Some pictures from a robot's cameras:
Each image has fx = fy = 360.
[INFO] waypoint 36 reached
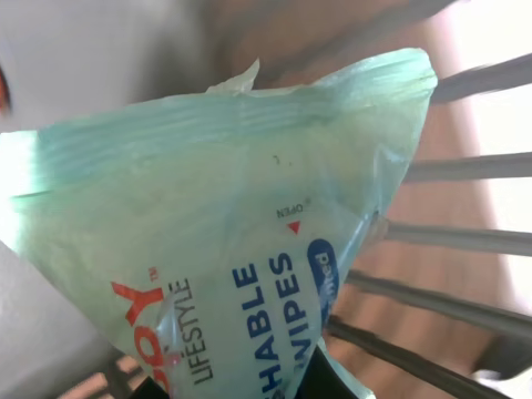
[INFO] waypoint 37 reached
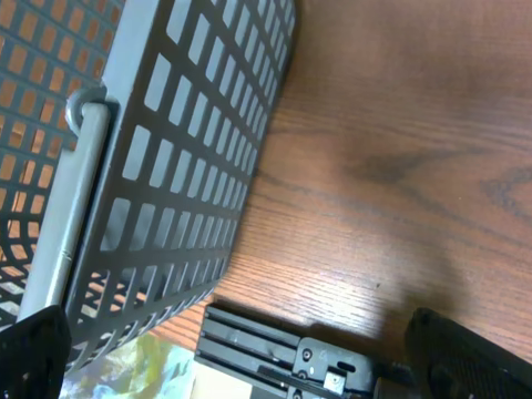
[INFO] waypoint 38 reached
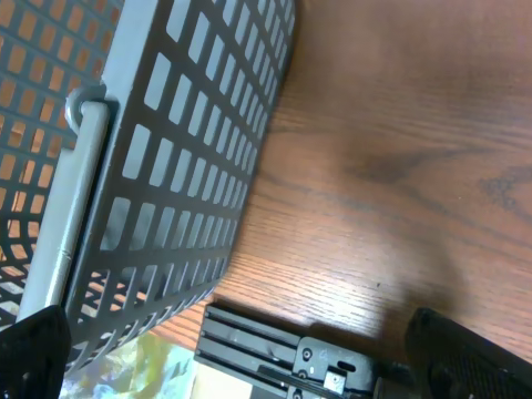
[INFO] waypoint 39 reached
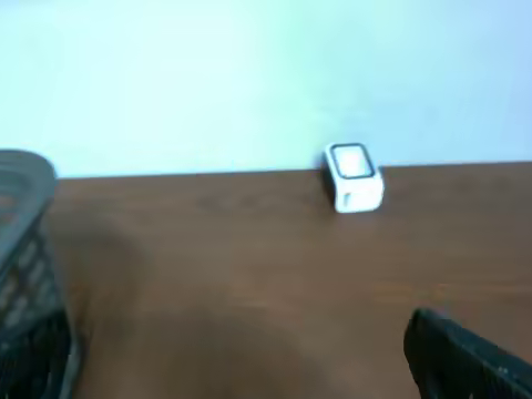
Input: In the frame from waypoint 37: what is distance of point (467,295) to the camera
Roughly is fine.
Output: 33 cm
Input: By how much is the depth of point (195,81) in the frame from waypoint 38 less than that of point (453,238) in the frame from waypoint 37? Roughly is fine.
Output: 15 cm
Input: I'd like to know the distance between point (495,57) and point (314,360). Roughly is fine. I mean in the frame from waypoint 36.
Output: 52 cm
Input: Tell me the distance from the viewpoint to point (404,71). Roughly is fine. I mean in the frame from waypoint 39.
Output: 71 cm
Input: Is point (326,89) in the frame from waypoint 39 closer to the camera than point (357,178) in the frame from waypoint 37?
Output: nope
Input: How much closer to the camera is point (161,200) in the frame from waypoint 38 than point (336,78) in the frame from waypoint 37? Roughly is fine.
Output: 20 cm
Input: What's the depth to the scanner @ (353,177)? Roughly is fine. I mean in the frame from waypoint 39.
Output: 66 cm
